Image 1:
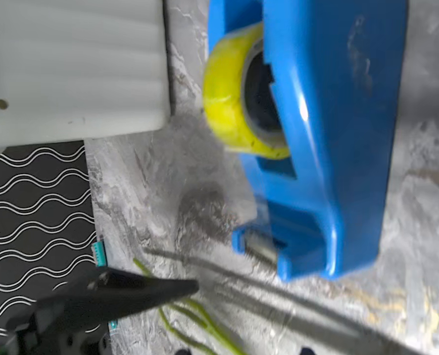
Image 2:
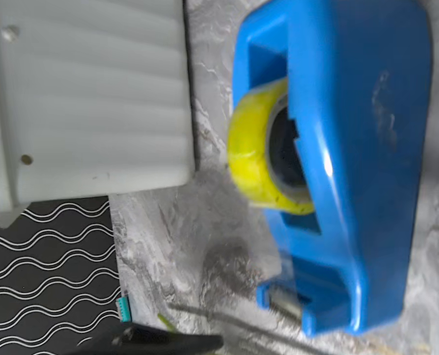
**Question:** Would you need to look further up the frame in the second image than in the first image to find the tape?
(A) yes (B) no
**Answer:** B

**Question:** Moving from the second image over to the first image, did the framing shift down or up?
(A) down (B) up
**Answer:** A

